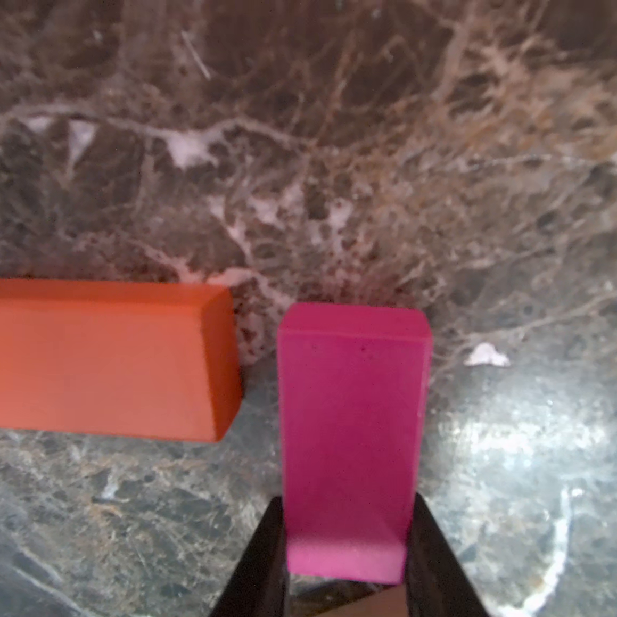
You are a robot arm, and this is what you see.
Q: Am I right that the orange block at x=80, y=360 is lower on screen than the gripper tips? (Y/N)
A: N.
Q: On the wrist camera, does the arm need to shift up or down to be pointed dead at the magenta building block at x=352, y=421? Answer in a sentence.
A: From the wrist cam's viewpoint, getting the tool on the magenta building block at x=352, y=421 means going up.
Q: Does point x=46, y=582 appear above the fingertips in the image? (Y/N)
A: N.
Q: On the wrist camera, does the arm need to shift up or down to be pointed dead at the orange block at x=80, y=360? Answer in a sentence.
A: From the wrist cam's viewpoint, getting the tool on the orange block at x=80, y=360 means going up.
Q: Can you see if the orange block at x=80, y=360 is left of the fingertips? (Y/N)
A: Y
